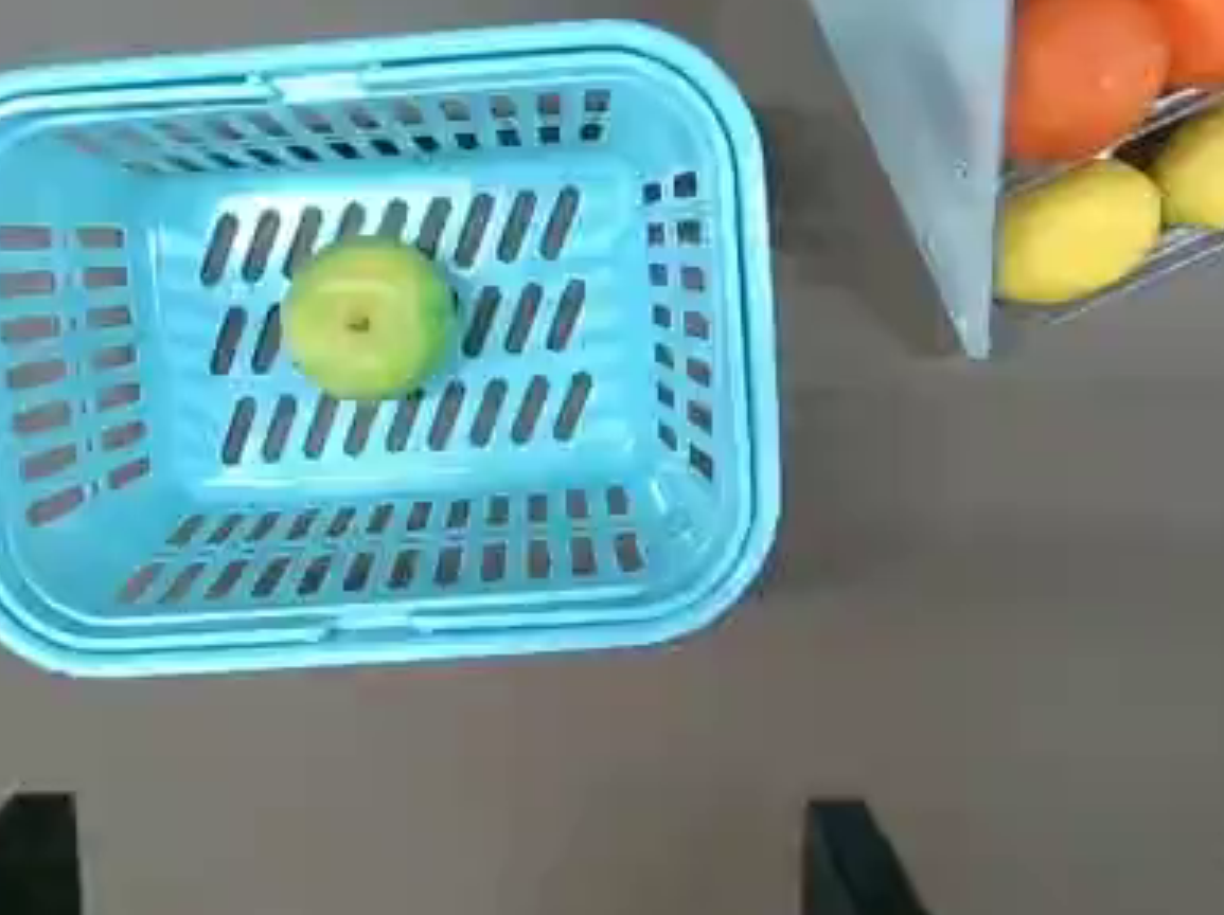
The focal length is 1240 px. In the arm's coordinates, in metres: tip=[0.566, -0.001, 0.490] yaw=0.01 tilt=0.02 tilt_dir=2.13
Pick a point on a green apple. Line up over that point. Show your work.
Green apple: pixel (370, 319)
Going straight down, the gripper lands at: (523, 411)
Offset right in the picture ≈ -0.069 m
Offset up in the picture ≈ 0.050 m
Picture right, in the arm's axes = (cos(yaw), sin(yaw)) = (cos(0.01), sin(0.01)) = (1.000, 0.010)
Picture up, in the arm's axes = (-sin(yaw), cos(yaw)) = (-0.010, 1.000)
Move = offset right · picture right + offset up · picture up = -0.069 · (1.000, 0.010) + 0.050 · (-0.010, 1.000) = (-0.070, 0.049) m
Target = tip + move = (0.566, -0.001) + (-0.070, 0.049) = (0.496, 0.048) m
Distance to move = √((-0.070)² + 0.049²) = 0.085 m
Lined up before moving (within 0.02 m)? 0.085 ≥ 0.02, so no
